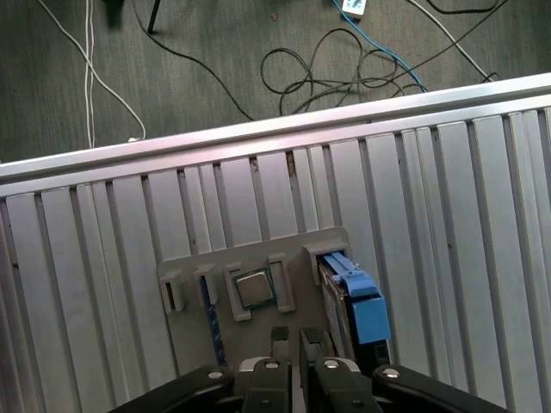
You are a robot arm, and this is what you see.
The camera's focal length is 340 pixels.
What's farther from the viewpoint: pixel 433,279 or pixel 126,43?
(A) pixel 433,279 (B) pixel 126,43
B
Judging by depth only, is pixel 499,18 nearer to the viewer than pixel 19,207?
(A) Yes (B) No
B
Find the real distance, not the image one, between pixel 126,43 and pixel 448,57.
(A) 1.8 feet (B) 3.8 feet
B
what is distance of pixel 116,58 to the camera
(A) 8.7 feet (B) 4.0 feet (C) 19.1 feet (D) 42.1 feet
B
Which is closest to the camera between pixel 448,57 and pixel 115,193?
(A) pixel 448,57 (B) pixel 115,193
B
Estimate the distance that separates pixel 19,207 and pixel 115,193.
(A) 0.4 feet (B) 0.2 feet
A
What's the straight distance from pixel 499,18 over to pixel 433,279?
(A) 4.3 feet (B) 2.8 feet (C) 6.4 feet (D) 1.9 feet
A
